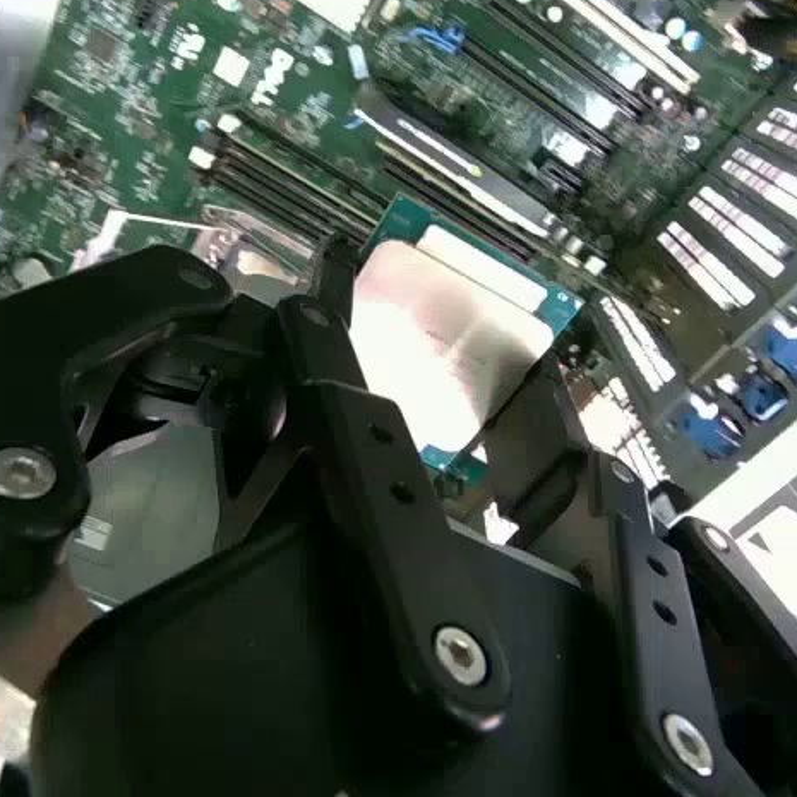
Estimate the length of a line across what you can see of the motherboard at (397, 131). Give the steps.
True span ≈ 29.6 cm
Endpoints: (31, 131), (734, 131)
Span in pixels = 734 - 31 = 703 px
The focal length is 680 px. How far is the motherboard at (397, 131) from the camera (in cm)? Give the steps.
Depth = focal length · true span / span in pixels = 680 · 29.6 / 703 = 28.6 cm
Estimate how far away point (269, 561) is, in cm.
7.3
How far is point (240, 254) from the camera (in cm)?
31.1
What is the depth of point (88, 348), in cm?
8.5
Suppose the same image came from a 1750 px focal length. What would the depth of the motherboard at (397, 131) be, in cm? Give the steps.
Depth = focal length · true span / span in pixels = 1750 · 29.6 / 703 = 73.7 cm
